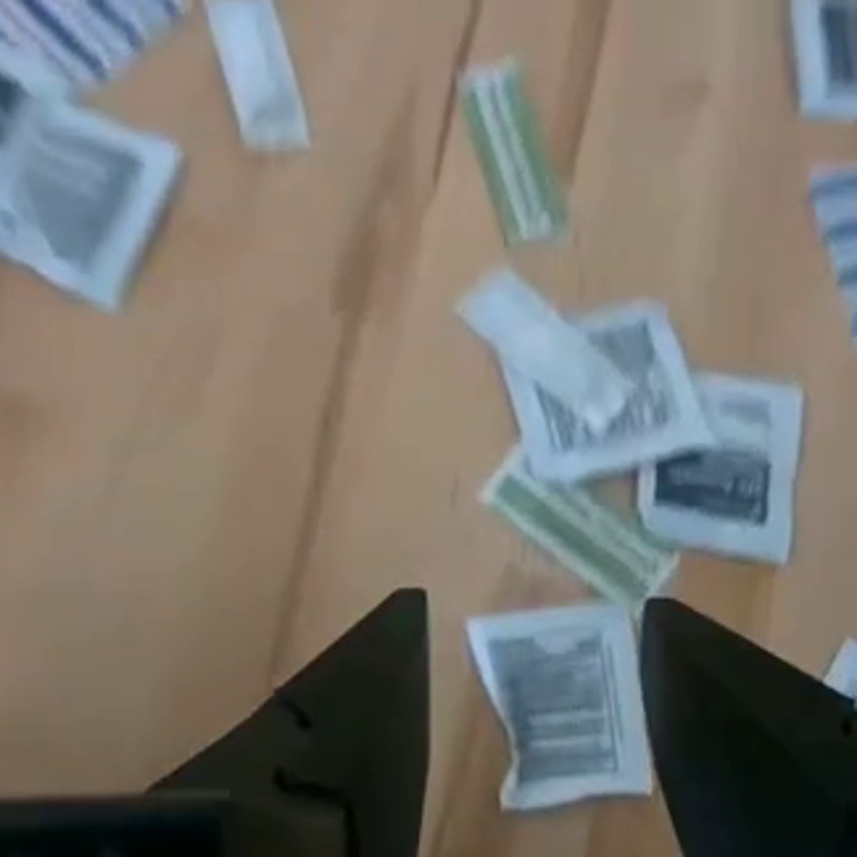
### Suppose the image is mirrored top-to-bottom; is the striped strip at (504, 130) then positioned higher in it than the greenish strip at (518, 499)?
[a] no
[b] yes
a

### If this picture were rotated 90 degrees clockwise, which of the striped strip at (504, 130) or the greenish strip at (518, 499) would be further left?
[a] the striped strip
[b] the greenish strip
b

